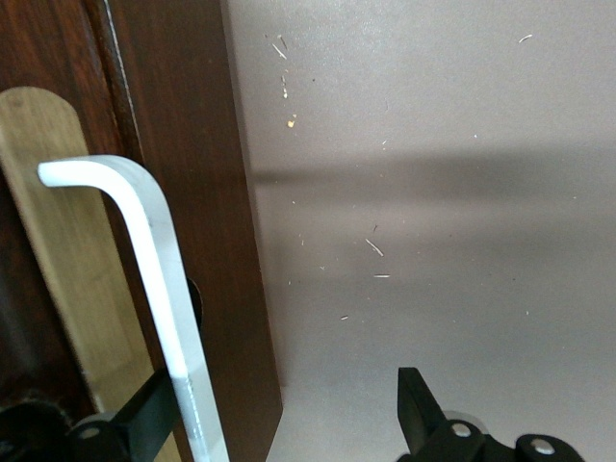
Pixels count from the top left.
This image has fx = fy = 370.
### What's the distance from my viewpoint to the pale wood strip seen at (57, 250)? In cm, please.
11.4 centimeters

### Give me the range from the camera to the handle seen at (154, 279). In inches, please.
4.5 inches

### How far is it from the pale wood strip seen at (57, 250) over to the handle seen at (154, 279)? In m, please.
0.031 meters

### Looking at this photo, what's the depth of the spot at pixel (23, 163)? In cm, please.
10.5 centimeters

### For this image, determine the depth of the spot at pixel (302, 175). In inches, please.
10.1 inches

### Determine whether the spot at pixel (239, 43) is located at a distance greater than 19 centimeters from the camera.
yes

